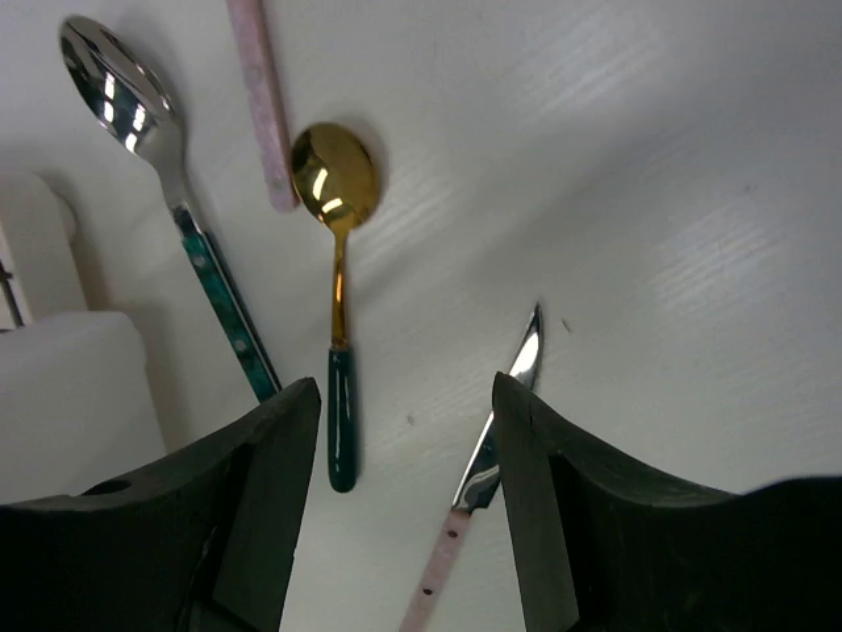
**Question:** Does the pink-handled utensil near (244, 20) come before or after the image centre in a left-to-right scan?
**Answer:** Before

**Question:** To centre the pink-handled utensil near (244, 20), which direction would be productive to pan, right or left?
**Answer:** Left

**Question:** Treated as a south-up map, would the spoon near (334, 171) lie to the north of the pink-handled utensil near (244, 20)?
**Answer:** Yes

**Question:** If pixel rows were numbered from the bottom of the photo upward, which of the spoon near (334, 171) or the pink-handled utensil near (244, 20) would sit on a higher-numbered row?
**Answer:** The pink-handled utensil

